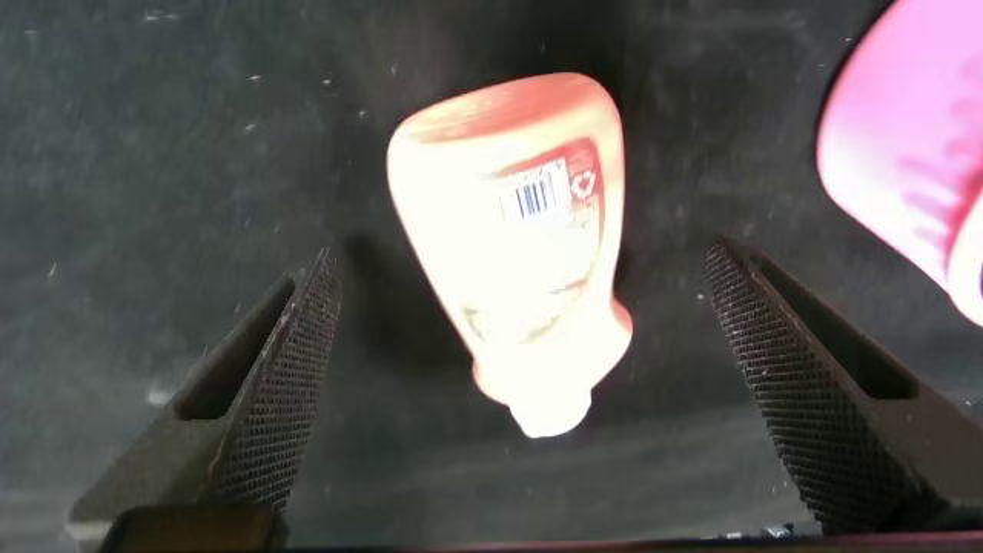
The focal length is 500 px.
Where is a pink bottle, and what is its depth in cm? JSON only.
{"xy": [507, 158], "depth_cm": 10.2}
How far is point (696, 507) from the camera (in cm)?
27.5
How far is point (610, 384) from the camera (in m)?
0.197
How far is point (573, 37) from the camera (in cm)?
11.7
